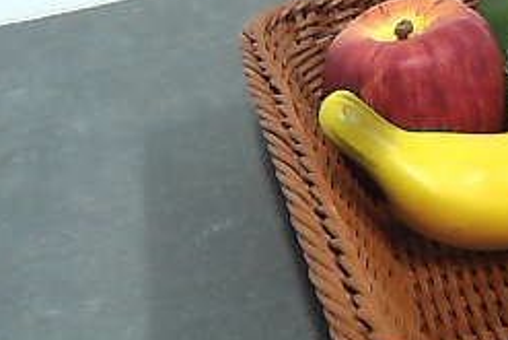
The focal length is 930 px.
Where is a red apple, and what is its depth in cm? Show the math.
Position in the image: (418, 56)
Opposite edges: (325, 61), (502, 61)
Span in pixels = 502 - 325 = 177 px
Physical span ~ 6.5 cm
Depth = focal length * physical span / span in pixels = 930 * 6.5 / 177 = 34.2 cm
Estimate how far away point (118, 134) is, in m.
0.507
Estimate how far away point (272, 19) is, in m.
0.430
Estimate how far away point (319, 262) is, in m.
0.264
